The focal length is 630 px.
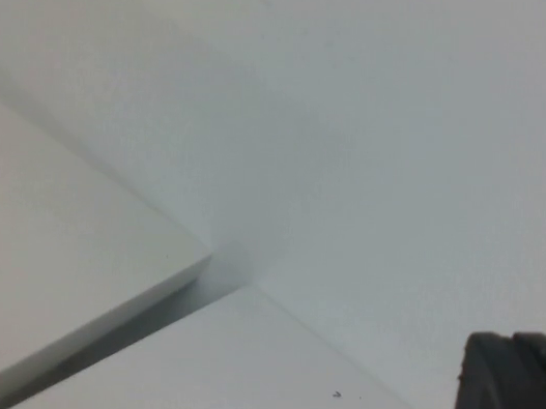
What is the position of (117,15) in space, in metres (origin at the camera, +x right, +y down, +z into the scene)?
(-0.134, -0.164, 0.554)

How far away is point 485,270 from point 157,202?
289mm

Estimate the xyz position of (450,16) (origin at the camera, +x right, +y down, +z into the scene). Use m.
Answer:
(0.121, -0.129, 0.437)

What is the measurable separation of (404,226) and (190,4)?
249 millimetres

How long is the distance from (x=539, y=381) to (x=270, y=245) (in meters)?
0.44

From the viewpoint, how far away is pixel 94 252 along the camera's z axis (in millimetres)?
478

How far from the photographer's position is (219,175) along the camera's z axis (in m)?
0.54

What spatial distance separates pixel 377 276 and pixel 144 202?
0.23m

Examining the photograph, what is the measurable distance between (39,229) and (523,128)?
0.35m

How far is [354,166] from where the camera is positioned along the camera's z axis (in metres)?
0.49

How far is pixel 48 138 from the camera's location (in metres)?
0.61

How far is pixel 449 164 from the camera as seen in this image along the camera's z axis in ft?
1.50

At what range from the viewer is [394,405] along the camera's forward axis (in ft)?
1.59

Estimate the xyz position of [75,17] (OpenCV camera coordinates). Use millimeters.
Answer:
(-177, -167, 575)

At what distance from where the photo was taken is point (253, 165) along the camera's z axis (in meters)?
0.53

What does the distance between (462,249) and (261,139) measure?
0.591 feet

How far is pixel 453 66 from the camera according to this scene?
1.451 feet

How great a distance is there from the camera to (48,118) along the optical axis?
2.006ft
